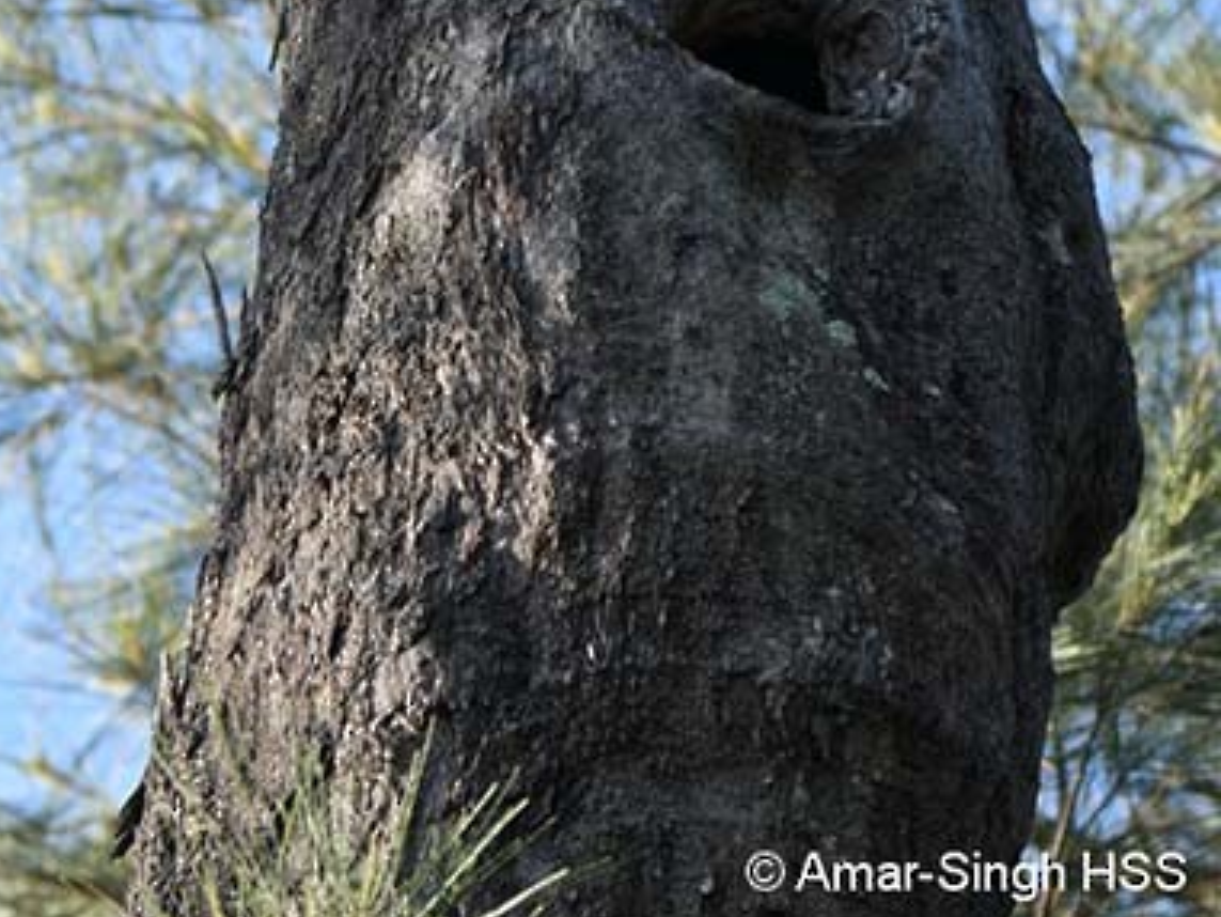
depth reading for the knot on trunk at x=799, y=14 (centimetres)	271
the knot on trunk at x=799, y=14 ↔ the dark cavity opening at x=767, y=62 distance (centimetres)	4
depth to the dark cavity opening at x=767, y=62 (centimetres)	275
